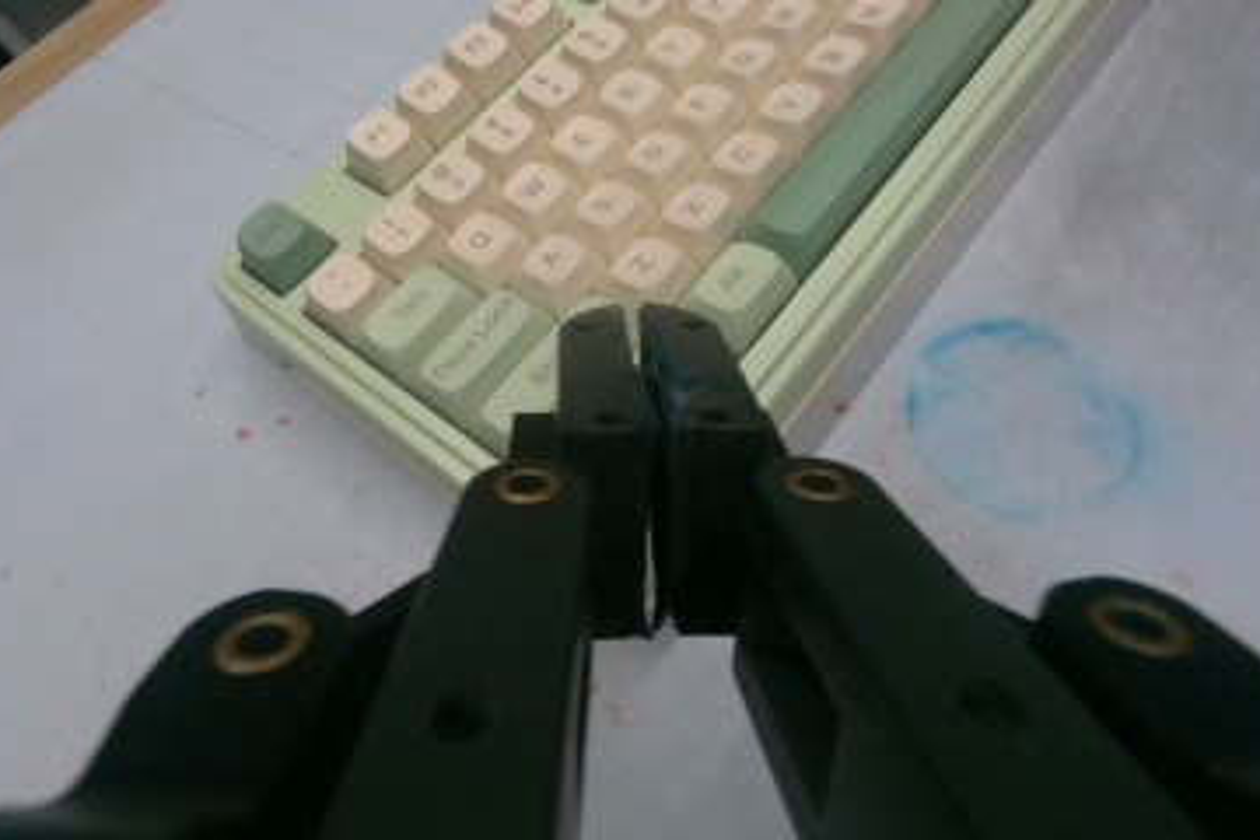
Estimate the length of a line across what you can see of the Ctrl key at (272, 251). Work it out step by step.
Actual size: about 1.8 cm
Endpoints: (250, 274), (302, 222)
Size in pixels = sqrt((302 - 250)^2 + (274 - 222)^2) = 74 px
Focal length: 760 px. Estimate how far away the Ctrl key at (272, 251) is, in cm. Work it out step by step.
Distance from the camera = focal length * actual size / size in pixels = 760 * 1.8 / 74 = 18.5 cm
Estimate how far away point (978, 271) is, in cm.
18.1
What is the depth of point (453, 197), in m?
0.184
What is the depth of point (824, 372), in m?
0.167
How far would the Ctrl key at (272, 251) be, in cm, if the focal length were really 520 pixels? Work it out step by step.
Distance from the camera = focal length * actual size / size in pixels = 520 * 1.8 / 74 = 12.6 cm
